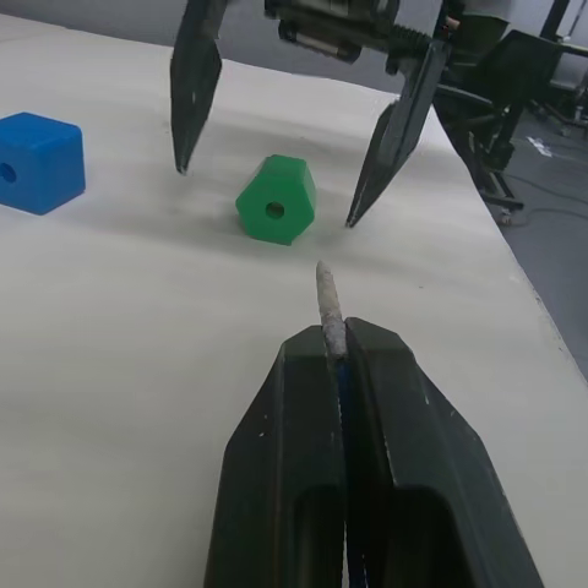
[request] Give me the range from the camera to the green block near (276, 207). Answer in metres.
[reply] 0.200 m
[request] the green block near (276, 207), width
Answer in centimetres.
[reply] 2.9 cm
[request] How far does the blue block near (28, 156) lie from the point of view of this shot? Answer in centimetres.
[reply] 17.6 cm
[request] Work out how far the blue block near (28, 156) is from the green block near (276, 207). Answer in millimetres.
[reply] 95 mm
